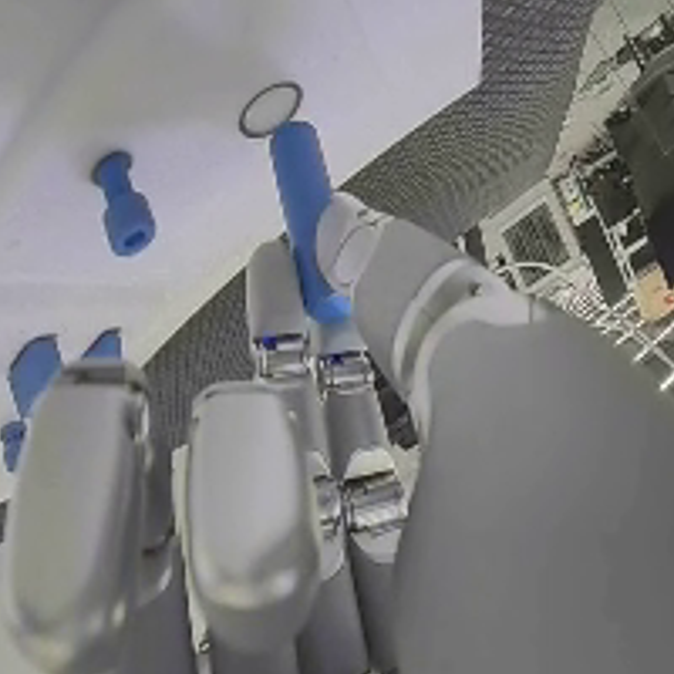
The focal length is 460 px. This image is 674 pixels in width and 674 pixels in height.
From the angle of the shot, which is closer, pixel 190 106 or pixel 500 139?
pixel 190 106

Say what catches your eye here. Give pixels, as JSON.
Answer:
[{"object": "blue peg", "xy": [298, 187]}]

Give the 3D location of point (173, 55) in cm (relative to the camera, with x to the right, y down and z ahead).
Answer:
(-4.1, -5.4, 10.3)

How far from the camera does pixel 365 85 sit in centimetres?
15.9

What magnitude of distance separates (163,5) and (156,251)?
97 millimetres

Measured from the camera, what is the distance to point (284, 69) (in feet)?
0.42

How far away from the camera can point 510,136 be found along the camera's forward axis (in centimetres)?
32.1

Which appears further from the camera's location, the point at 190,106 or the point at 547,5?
the point at 547,5

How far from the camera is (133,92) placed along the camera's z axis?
0.10m

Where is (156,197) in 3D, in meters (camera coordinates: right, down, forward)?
(-0.060, -0.037, 0.146)

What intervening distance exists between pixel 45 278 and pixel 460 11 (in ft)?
0.51

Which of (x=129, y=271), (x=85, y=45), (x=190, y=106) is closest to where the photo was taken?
(x=85, y=45)

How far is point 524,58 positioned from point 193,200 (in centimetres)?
17.9

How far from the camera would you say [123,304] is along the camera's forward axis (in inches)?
7.52

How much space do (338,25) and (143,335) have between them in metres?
0.16

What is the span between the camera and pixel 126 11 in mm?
85

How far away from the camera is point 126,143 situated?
0.386 ft

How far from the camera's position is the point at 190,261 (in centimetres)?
19.9
